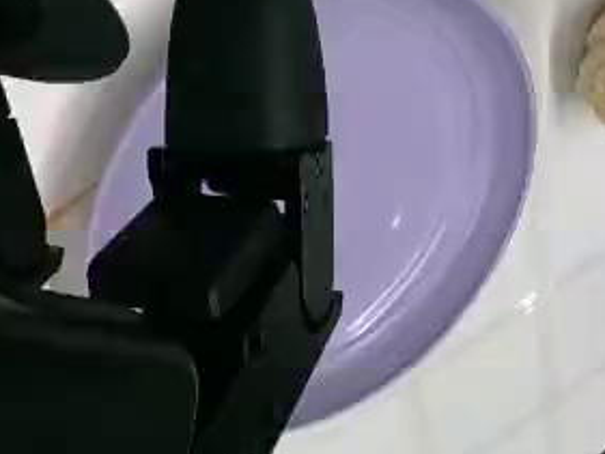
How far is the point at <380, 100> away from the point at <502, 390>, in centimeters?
Roughly 21.8cm.
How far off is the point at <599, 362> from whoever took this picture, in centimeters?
Roughly 51.6cm.
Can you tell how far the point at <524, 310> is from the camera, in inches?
Roughly 17.8in.
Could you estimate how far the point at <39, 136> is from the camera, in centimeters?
Roughly 26.2cm.
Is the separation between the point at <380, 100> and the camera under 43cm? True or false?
True.
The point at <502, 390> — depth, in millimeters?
Roughly 479mm.
